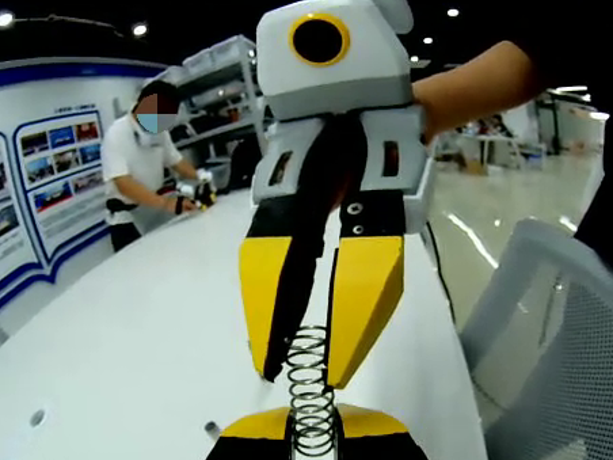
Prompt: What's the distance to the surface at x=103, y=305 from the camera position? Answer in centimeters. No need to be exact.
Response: About 58 centimeters

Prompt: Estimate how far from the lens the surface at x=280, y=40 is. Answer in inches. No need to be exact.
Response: About 5 inches

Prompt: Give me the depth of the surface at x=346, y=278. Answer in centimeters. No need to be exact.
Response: About 8 centimeters

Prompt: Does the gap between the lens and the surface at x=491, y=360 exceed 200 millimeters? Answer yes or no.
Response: Yes

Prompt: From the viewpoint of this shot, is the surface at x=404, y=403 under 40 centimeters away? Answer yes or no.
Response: Yes

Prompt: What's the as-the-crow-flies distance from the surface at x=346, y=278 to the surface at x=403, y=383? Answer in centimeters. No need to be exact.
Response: About 24 centimeters

